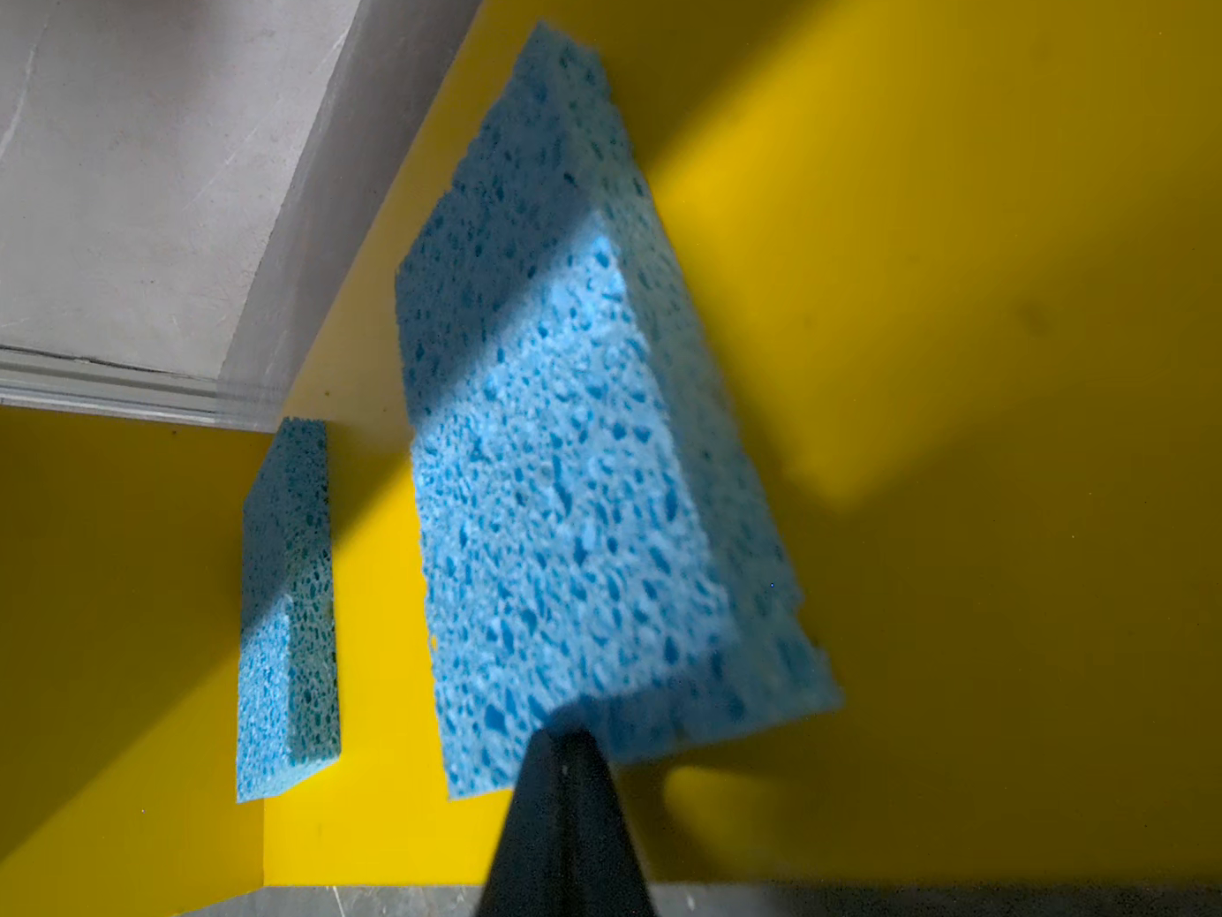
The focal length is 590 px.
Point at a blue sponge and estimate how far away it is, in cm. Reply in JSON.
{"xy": [614, 592], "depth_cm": 8.3}
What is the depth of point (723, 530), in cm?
7.3
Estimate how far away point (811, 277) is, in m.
0.078
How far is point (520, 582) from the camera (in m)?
0.099
